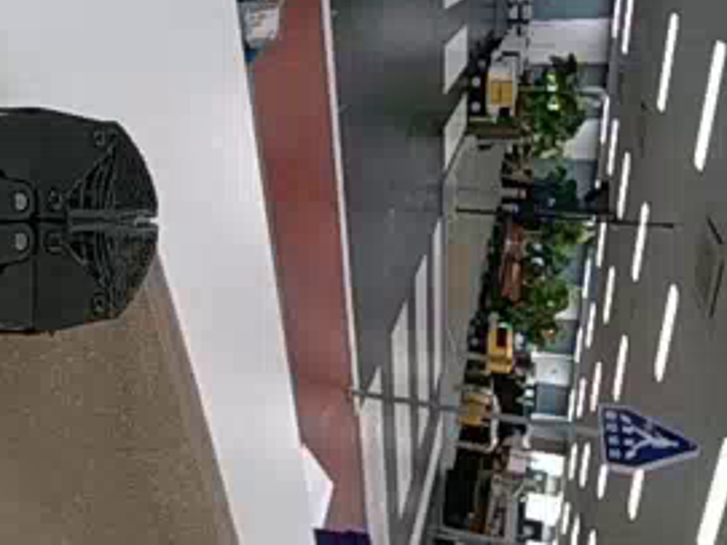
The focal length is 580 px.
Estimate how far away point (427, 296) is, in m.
6.462
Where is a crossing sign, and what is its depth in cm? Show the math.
Pixel: (642, 444)
Edge pixels: (602, 438), (688, 438)
Span in the image = 688 - 602 = 86 px
Real span ≈ 47.3 cm
Depth = focal length × real span / span in the image = 580 × 47.3 / 86 = 319.0 cm
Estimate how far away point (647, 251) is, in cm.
815.4
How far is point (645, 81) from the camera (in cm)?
945.4
